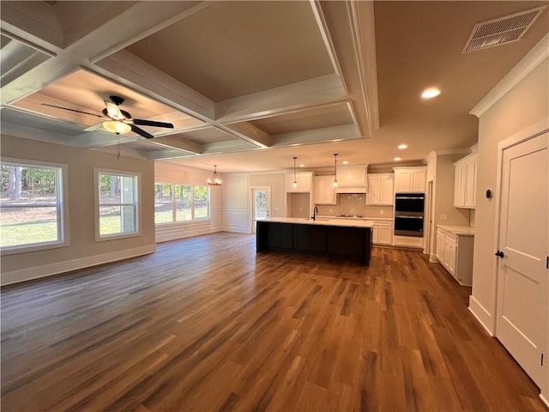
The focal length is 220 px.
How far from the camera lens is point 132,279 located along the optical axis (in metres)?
4.00

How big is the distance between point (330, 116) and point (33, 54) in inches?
134

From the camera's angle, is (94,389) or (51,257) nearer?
(94,389)

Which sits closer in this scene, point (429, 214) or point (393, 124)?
point (393, 124)

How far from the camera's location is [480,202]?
2.81m

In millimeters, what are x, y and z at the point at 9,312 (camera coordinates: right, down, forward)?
(-3443, 1374, 2828)

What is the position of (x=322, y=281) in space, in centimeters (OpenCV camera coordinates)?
(89, 137, 399)

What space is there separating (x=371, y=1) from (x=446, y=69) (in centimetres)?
125

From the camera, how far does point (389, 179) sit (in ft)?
22.2

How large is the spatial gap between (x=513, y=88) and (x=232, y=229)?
9.17 metres

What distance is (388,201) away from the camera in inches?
267

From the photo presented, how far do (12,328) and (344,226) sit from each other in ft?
17.8

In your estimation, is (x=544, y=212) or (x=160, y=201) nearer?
(x=544, y=212)

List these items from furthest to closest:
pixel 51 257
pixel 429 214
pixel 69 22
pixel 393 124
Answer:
1. pixel 429 214
2. pixel 51 257
3. pixel 393 124
4. pixel 69 22

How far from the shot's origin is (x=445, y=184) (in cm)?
506

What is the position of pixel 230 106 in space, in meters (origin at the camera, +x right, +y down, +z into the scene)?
(-0.60, -1.35, 2.96)

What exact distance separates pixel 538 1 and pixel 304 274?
4117mm

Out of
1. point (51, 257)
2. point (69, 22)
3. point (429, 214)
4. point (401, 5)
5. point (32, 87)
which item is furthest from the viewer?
point (429, 214)

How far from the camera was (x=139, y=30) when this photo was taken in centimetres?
152

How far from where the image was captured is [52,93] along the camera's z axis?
110 inches

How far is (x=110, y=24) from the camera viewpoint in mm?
1493

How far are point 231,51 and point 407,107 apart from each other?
2344 millimetres

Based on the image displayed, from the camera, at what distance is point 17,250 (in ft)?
12.8
